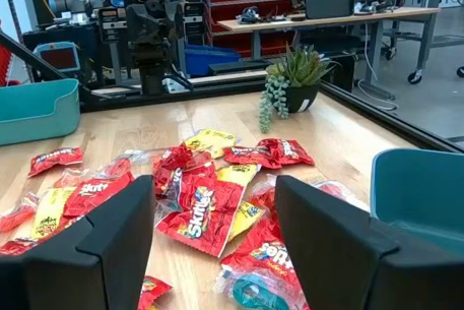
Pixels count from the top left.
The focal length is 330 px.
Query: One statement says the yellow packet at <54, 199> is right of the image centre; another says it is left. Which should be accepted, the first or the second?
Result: the second
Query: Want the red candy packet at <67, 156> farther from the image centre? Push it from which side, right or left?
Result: right
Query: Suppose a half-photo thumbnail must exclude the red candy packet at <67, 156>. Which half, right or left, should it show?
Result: right
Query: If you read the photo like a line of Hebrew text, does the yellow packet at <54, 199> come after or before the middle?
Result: after
